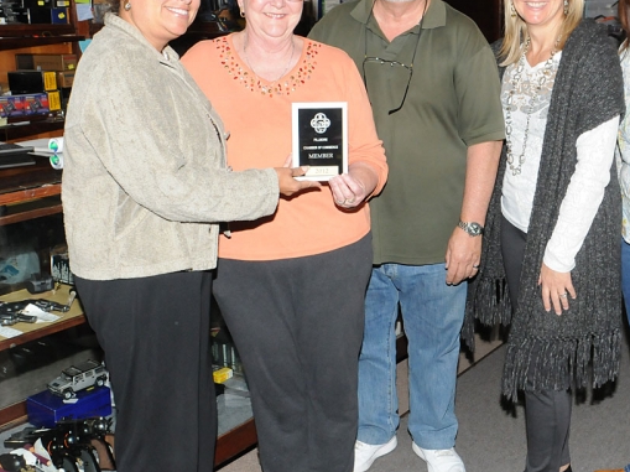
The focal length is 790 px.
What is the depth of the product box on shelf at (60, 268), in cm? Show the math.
Edge pixels: (58, 252), (63, 284)
Physical span ≈ 9.7 cm
Span in pixels = √((63 - 58)² + (284 - 252)²) = 32 px
Depth = focal length · physical span / span in pixels = 790 · 9.7 / 32 = 239.5 cm
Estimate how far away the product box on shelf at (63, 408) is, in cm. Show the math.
Edge pixels: (26, 410), (111, 403)
Physical span ≈ 27.1 cm
Span in pixels = √((111 - 26)² + (410 - 403)²) = 85 px
Depth = focal length · physical span / span in pixels = 790 · 27.1 / 85 = 251.9 cm
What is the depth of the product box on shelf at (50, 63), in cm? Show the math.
Edge pixels: (15, 62), (77, 63)
Physical span ≈ 29.1 cm
Span in pixels = √((77 - 15)² + (63 - 62)²) = 62 px
Depth = focal length · physical span / span in pixels = 790 · 29.1 / 62 = 370.8 cm
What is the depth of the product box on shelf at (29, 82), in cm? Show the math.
Edge pixels: (8, 83), (57, 80)
Physical span ≈ 22.9 cm
Span in pixels = √((57 - 8)² + (83 - 80)²) = 49 px
Depth = focal length · physical span / span in pixels = 790 · 22.9 / 49 = 369.2 cm
